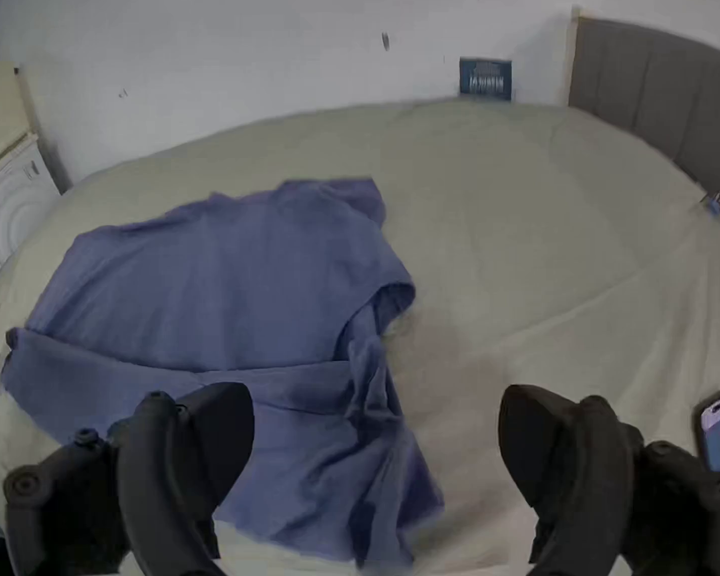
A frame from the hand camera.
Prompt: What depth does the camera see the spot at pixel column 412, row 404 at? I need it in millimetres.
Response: 187 mm

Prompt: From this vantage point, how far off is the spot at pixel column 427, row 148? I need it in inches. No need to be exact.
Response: 17 in

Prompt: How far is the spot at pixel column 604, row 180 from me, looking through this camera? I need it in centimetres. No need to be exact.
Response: 30 cm

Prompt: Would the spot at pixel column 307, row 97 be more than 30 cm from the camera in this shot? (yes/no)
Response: yes

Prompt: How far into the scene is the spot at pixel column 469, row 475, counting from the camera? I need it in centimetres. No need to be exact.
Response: 15 cm

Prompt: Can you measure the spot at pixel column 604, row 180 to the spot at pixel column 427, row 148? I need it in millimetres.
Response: 297 mm

